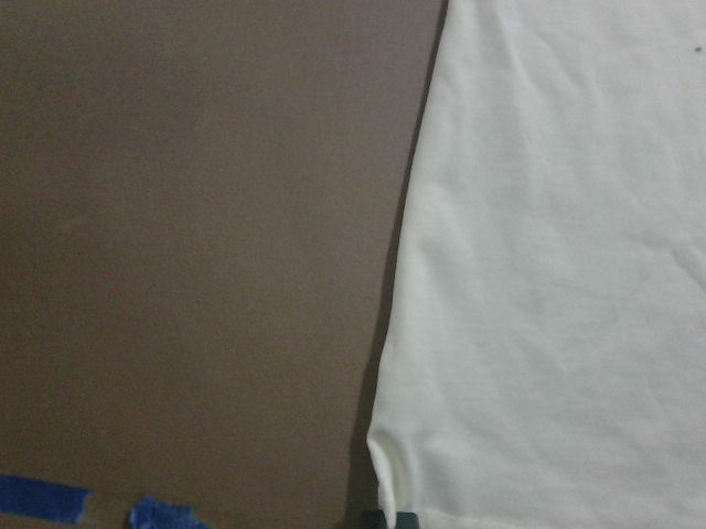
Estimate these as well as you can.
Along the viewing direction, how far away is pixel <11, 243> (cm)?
approximately 14.8 centimeters
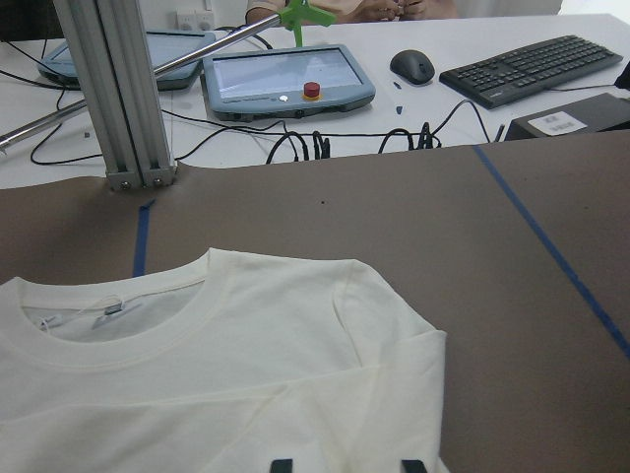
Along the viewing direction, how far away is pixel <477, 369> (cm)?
approximately 36.0 centimeters
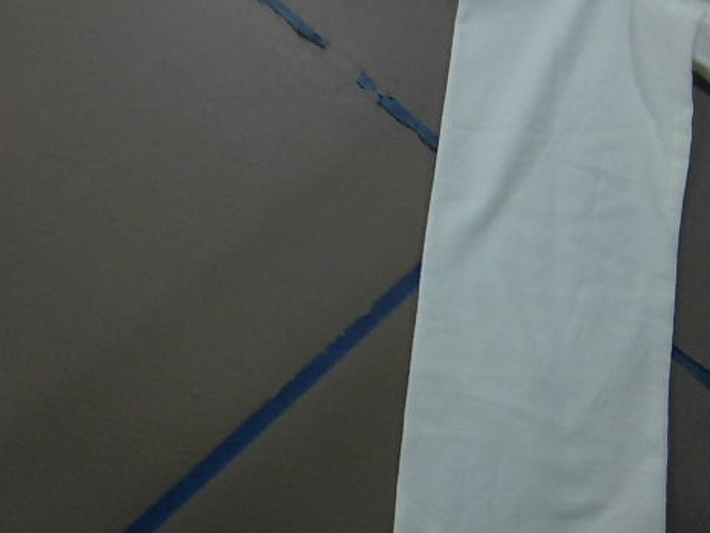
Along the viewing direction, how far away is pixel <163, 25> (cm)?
approximately 43.4 centimeters
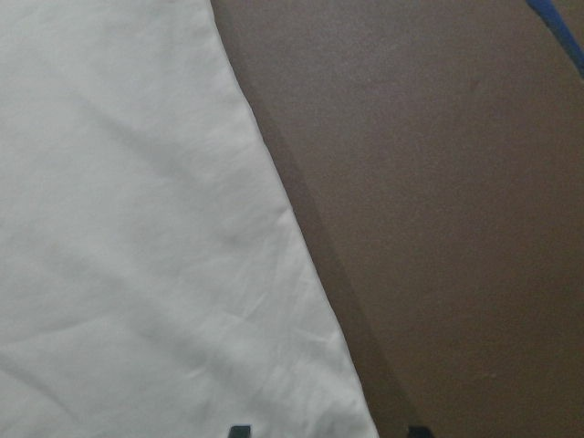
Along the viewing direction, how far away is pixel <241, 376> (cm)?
approximately 17.5 centimeters
